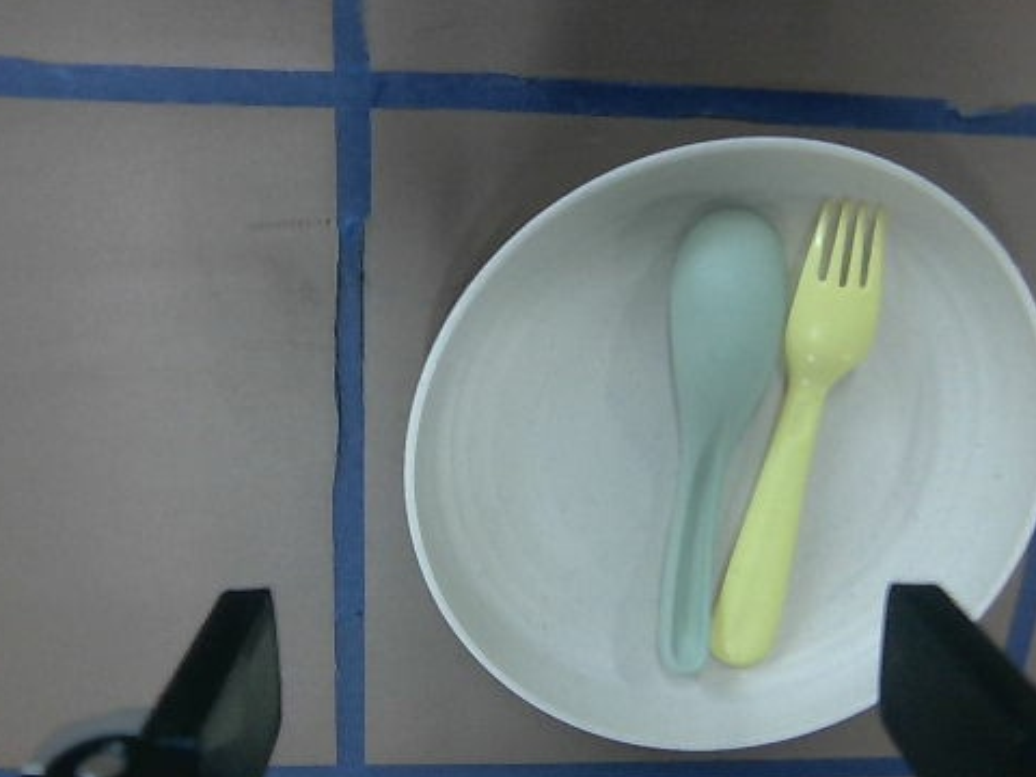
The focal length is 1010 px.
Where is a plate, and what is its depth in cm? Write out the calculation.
Location: (542, 437)
Opposite edges: (471, 652), (983, 229)
Apparent size = √((983 - 471)² + (652 - 229)²) = 664 px
True size ≈ 19.5 cm
Depth = focal length · true size / apparent size = 1010 · 19.5 / 664 = 29.7 cm
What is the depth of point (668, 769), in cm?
37.3
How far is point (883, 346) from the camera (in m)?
0.324
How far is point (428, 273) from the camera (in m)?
0.303
